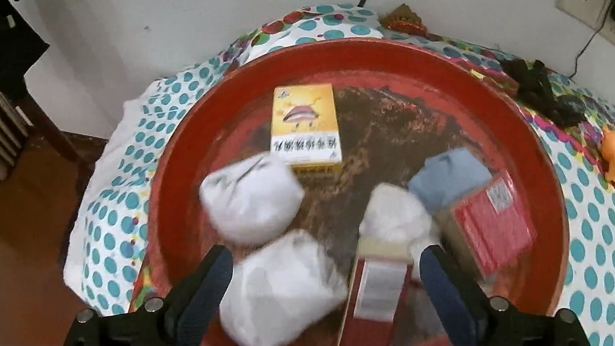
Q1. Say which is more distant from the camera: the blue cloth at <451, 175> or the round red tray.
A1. The round red tray.

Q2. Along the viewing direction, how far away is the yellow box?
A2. 0.206m.

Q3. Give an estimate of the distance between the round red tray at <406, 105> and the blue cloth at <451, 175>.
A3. 0.114m.

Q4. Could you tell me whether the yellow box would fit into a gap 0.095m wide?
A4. Yes.

